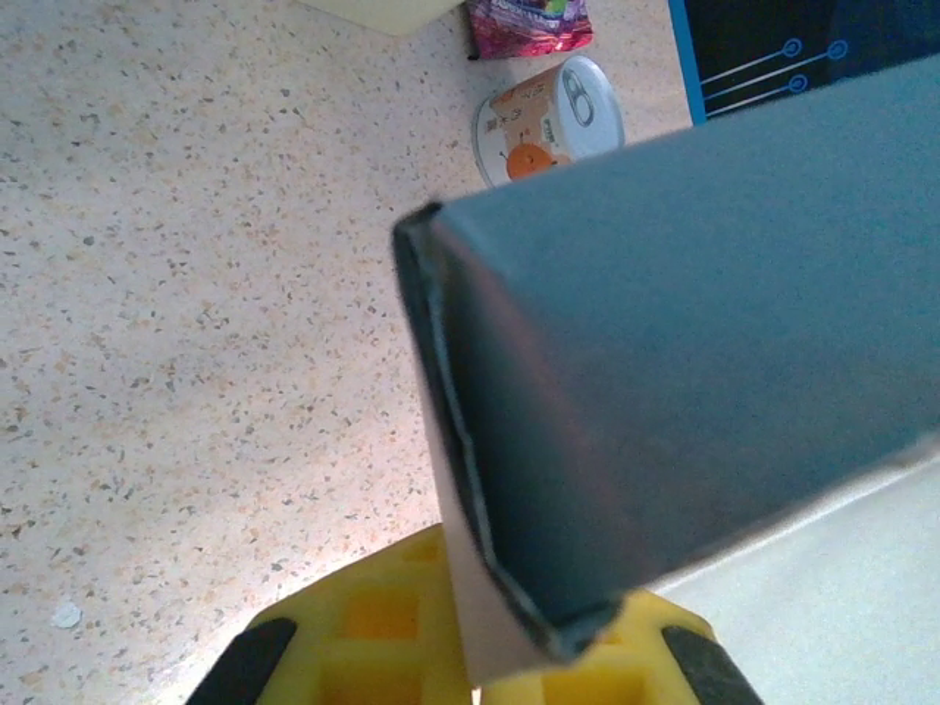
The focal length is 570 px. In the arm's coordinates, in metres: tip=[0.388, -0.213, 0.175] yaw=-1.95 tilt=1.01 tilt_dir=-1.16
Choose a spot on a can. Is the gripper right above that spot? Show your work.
Can: at (560, 118)
Spot straight below the gripper: (140, 500)
Gap right in the picture ≈ 0.167 m
Gap up in the picture ≈ 0.196 m
Picture right, in the arm's axes = (cos(yaw), sin(yaw)) = (cos(-1.95), sin(-1.95)) = (-0.370, -0.929)
Picture up, in the arm's axes = (-sin(yaw), cos(yaw)) = (0.929, -0.370)
Move = gap right * picture right + gap up * picture up = 0.167 * (-0.370, -0.929) + 0.196 * (0.929, -0.370) = (0.120, -0.228) m
Goal = tip + move = (0.388, -0.213) + (0.120, -0.228) = (0.508, -0.441) m
Length of the move = sqrt(0.120^2 + (-0.228)^2) = 0.258 m
Lined up (within 0.02 m)? 0.258 >= 0.02, so no
